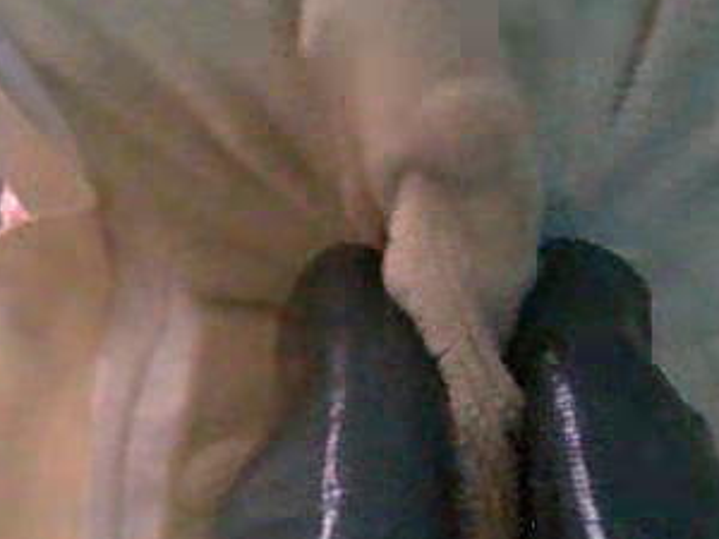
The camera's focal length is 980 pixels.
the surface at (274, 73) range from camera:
0.093 m.
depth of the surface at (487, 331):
0.074 m.
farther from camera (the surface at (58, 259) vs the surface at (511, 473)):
The surface at (58, 259).
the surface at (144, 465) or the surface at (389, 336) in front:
The surface at (389, 336).
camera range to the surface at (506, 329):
0.076 m.
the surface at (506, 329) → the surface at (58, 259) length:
0.061 m.
